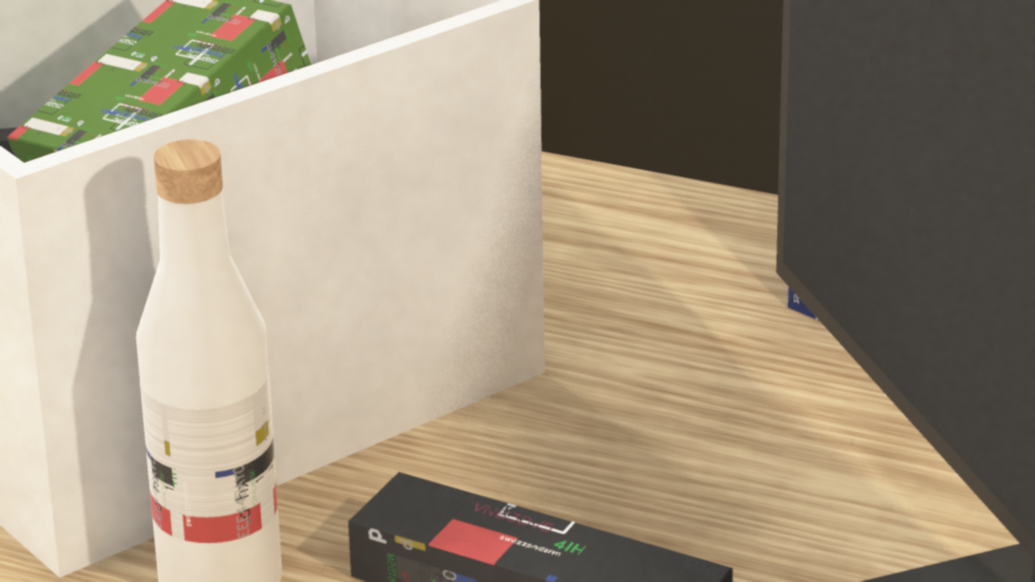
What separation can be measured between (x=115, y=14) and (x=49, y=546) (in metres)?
0.298

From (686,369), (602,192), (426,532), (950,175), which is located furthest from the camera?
(602,192)

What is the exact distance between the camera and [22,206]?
4.684 ft

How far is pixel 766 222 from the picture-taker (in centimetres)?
182.5

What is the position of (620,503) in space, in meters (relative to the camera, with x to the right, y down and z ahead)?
(0.052, 0.107, 1.576)

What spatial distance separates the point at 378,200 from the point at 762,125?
2.163 ft

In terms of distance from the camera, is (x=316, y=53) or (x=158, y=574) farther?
(x=316, y=53)

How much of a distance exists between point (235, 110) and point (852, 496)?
368 mm

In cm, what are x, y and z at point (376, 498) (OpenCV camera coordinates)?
(-6.8, 10.1, 152.4)

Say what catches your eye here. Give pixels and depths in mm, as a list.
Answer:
- bottle (205, 389): 1440 mm

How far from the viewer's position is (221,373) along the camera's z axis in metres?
1.438

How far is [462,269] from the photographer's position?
161.7cm

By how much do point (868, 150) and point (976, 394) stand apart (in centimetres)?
13.5

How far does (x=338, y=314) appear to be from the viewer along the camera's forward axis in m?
1.576

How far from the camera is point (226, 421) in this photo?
1.451 metres

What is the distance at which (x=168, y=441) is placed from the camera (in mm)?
1459

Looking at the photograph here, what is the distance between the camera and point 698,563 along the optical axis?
4.829 ft
